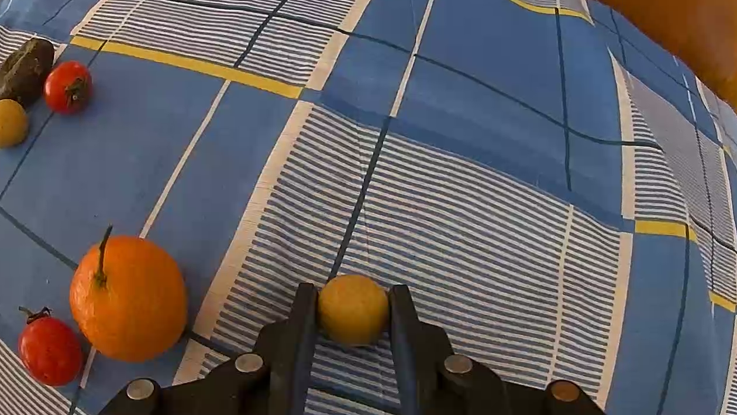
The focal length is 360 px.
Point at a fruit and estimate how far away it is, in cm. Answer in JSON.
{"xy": [352, 309], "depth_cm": 10.7}
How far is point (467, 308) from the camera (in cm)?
12.6
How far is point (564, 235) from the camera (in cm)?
14.3
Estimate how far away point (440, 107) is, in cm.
16.1
